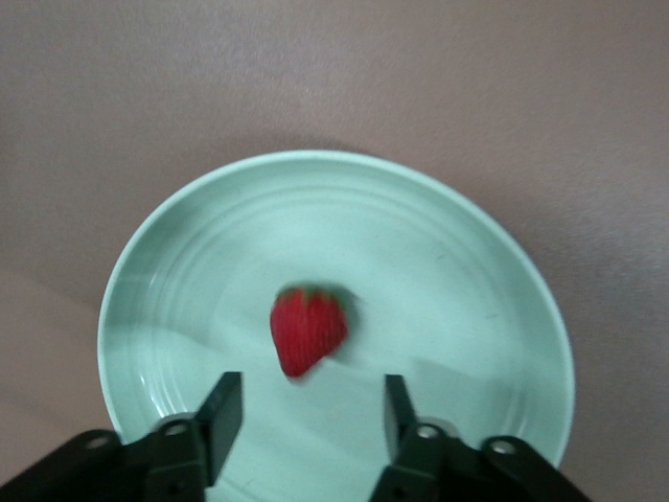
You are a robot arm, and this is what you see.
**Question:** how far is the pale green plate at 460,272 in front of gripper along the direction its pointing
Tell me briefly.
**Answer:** Roughly 0.7 centimetres.

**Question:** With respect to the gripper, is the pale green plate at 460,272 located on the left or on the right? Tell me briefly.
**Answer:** Right, as far as I can tell.

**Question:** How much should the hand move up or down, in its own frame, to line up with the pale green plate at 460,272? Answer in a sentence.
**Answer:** That's 5.5 centimetres up, gripper frame.

